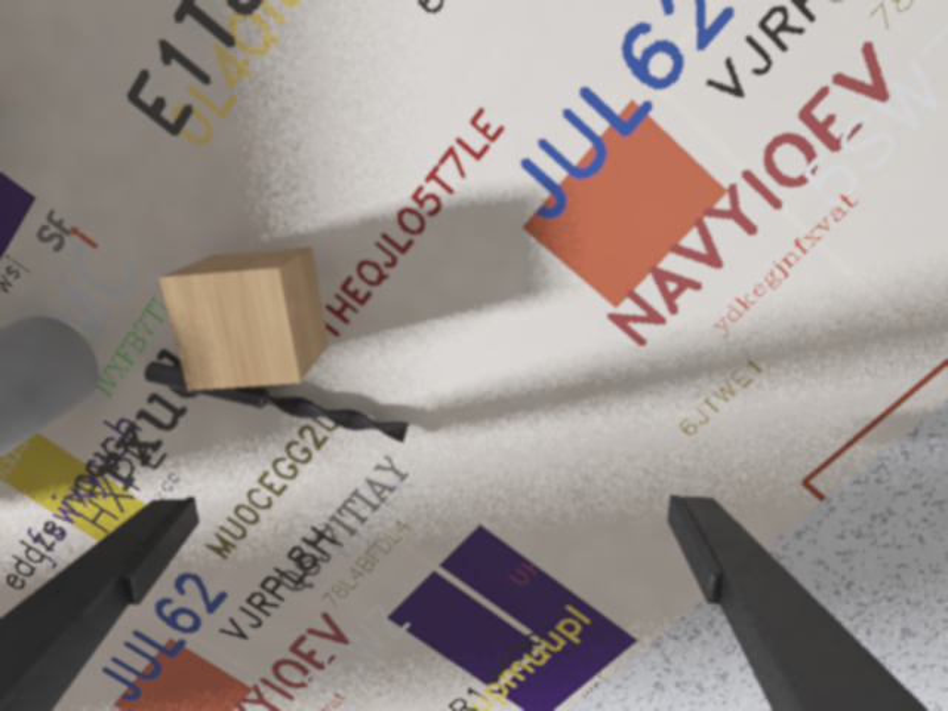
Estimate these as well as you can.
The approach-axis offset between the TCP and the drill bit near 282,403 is 17 millimetres.
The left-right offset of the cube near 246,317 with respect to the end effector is 32 millimetres to the left.
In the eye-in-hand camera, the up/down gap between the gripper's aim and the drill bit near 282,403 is 15 millimetres up.
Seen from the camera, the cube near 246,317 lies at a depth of 112 millimetres.
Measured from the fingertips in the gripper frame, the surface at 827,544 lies 91 millimetres to the right, 21 millimetres down and 18 millimetres forward.
